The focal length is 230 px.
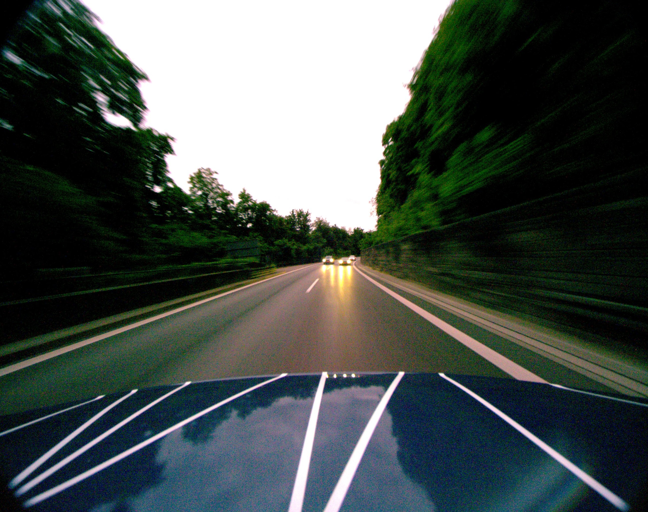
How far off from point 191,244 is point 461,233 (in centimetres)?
2532

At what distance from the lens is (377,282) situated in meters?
14.2

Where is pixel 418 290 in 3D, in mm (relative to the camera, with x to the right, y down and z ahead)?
(4086, 1415, 9999)

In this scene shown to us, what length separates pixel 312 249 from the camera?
72.4 metres

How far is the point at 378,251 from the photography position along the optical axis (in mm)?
21537

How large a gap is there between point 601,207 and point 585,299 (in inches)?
57.3

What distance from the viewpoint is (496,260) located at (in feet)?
18.5

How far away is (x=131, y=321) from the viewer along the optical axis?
586 centimetres

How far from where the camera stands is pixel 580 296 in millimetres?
3730

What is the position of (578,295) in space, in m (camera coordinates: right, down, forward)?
(4.15, 0.61, 3.73)

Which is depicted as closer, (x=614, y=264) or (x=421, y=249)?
(x=614, y=264)

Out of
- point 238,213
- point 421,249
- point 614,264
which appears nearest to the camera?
point 614,264

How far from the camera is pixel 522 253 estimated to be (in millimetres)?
4877

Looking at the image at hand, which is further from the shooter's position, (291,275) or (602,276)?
(291,275)

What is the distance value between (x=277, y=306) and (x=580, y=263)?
7291mm

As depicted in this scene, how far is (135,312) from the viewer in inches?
261

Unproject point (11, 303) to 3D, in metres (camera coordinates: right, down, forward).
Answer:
(-10.40, 1.48, 7.54)

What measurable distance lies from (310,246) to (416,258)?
200 feet

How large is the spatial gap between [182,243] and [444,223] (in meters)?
24.7

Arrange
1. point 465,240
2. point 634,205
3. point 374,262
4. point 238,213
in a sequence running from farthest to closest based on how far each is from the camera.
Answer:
point 238,213 → point 374,262 → point 465,240 → point 634,205

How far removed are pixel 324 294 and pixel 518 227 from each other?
7.02 meters

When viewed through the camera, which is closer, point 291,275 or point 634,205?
point 634,205

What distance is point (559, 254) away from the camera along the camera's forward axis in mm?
4078
